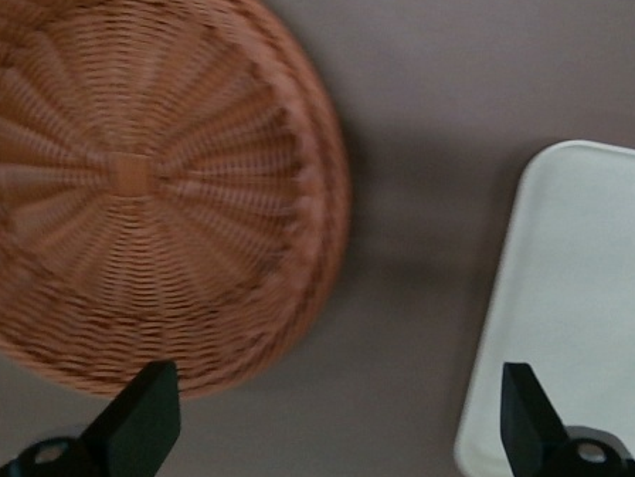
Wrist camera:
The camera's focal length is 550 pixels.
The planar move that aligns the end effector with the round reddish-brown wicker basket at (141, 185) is 152mm left and 23mm up.
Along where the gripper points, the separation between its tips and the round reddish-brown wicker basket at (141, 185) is 215mm.
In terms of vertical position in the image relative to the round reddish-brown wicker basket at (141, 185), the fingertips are further down.
